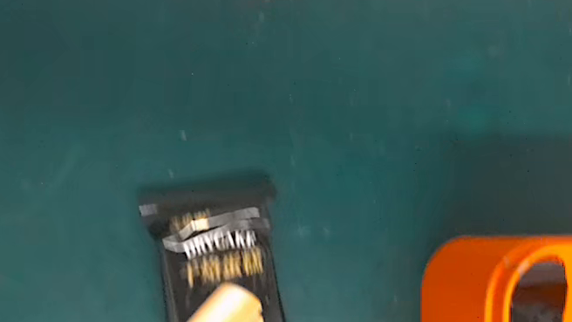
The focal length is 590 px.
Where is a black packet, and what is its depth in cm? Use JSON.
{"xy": [208, 225], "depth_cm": 21.7}
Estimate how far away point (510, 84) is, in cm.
25.4
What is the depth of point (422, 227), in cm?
24.6
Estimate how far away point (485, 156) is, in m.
0.25
